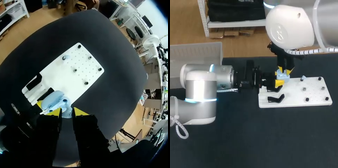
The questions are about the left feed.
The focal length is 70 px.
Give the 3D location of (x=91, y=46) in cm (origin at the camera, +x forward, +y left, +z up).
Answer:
(29.9, -4.1, 16.5)

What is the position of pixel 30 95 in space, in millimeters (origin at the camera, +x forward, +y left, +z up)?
(207, 186, -44)

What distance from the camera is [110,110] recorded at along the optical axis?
312mm

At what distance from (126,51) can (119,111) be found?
34.9 cm

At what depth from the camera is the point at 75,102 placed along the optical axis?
26.1 centimetres

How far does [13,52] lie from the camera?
0.190m

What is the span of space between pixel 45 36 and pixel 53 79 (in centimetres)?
19.8

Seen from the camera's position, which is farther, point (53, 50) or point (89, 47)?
point (89, 47)

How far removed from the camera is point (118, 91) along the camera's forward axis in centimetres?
32.9

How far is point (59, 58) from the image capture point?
0.248 m

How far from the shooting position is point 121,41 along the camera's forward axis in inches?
14.79

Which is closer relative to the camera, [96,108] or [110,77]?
[96,108]

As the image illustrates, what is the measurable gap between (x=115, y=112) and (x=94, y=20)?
52.8 cm

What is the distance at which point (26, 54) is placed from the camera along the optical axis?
0.693ft

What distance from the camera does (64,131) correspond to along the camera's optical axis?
0.790 feet

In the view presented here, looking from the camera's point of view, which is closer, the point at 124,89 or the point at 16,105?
the point at 16,105

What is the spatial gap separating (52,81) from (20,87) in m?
0.130

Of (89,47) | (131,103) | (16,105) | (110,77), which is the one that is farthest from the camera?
(131,103)

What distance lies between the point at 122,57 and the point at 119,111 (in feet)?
0.922

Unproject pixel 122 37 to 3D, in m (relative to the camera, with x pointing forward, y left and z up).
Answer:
(0.387, -0.283, 0.304)

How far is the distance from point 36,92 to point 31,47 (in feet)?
0.615

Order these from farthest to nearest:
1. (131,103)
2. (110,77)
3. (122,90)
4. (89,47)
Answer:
(131,103) > (122,90) > (110,77) > (89,47)

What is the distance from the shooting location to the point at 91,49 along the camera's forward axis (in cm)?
29.7
